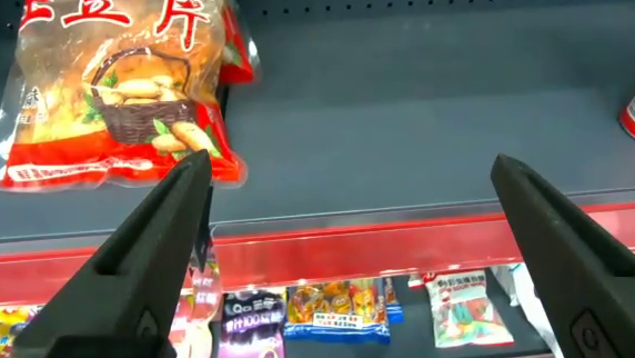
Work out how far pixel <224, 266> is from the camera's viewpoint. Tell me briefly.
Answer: Somewhere near 23.5 cm.
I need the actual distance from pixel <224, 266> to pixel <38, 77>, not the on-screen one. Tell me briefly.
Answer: 18.6 cm
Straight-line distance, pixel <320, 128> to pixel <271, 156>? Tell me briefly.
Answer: Around 4.9 cm, point to point.
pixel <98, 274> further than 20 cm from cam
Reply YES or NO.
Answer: NO
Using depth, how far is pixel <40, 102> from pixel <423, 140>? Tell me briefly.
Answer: ~27.8 cm
